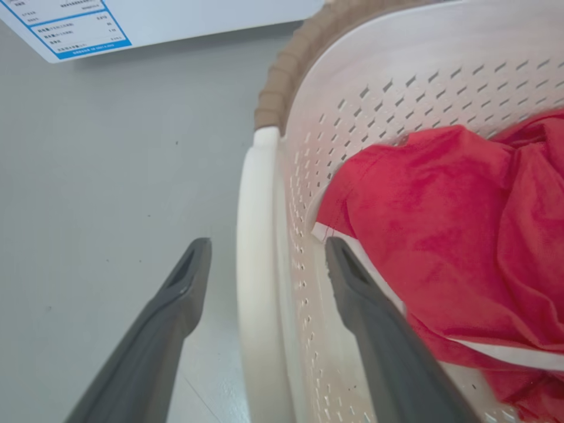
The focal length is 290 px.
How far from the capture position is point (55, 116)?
269mm

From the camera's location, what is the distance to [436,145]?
0.671 ft

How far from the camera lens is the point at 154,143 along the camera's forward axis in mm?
259

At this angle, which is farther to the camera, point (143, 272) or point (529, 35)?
point (143, 272)

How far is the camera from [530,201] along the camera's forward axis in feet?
0.570

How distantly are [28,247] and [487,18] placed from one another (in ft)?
1.163

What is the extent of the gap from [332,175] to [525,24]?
131 mm

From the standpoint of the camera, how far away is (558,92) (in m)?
0.173

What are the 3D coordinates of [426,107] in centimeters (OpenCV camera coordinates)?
(9.0, -6.5, 18.4)

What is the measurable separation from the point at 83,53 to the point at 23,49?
0.095 m

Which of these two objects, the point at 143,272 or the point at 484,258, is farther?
the point at 143,272

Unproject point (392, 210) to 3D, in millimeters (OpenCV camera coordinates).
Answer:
(80, -1, 213)

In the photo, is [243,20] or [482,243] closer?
[482,243]

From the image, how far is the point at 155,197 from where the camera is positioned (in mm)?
247

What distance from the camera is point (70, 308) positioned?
22.8 centimetres

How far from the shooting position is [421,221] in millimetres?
205

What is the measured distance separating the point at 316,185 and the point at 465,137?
0.106 meters

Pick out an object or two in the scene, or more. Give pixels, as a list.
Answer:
- side handle (254, 305)
